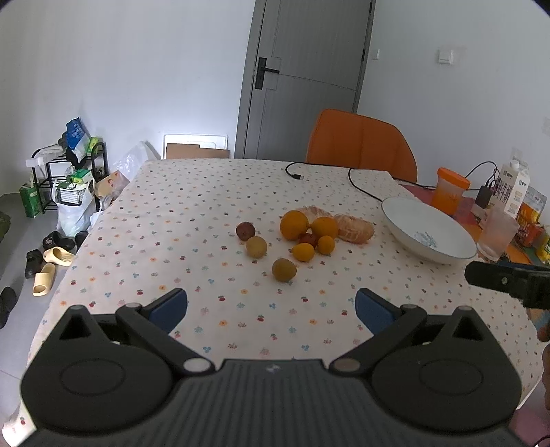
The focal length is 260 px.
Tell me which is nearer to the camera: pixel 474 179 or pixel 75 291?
pixel 75 291

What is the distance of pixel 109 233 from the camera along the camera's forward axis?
0.31 m

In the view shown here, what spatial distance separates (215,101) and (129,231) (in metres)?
1.53

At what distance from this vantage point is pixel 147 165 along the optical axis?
1.770 feet

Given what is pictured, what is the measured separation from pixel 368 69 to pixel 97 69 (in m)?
1.96

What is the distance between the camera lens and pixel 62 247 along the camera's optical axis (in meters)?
1.21

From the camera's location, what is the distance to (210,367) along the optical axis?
0.06 m

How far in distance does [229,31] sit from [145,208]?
5.173 ft

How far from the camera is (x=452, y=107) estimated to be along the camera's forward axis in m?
0.89

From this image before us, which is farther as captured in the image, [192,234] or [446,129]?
[446,129]

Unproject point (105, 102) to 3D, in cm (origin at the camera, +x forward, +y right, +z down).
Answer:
(134.8, -118.2, -89.7)

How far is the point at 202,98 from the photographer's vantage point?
60.29 inches

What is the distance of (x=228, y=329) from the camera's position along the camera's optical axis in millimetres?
223

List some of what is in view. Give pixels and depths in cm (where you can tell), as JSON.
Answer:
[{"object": "milk carton", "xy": [514, 189]}, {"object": "flower-print cloth", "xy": [192, 213], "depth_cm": 38.7}, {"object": "black cable", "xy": [295, 176]}, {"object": "empty white bowl", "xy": [405, 223]}]

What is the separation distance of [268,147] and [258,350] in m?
1.75

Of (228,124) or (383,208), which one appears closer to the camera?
(383,208)

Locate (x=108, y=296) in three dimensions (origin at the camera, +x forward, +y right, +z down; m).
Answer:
(0.223, -0.173, 0.070)

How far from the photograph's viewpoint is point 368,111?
1613mm
